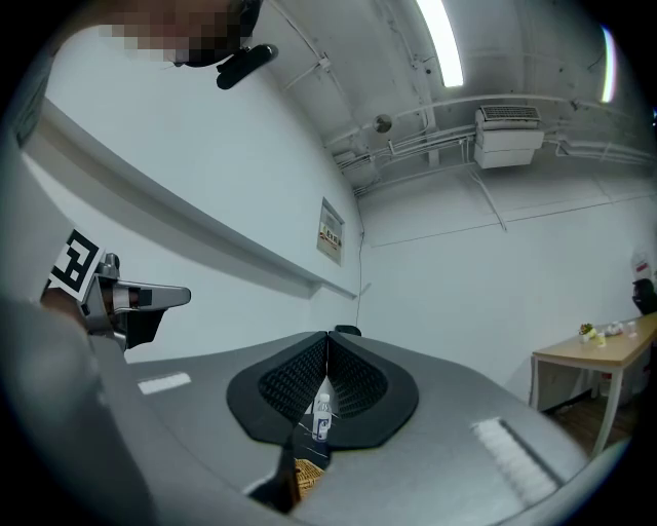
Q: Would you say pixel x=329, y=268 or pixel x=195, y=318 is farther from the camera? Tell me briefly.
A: My answer is pixel x=329, y=268.
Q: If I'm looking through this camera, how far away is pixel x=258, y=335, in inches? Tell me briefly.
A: It's about 30.4 inches away.
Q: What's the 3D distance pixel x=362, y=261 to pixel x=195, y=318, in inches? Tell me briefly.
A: Estimated: 67.1 inches.
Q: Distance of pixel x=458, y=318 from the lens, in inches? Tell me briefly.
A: 44.0 inches from the camera.
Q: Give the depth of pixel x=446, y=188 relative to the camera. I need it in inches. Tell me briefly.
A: Somewhere near 63.8 inches.
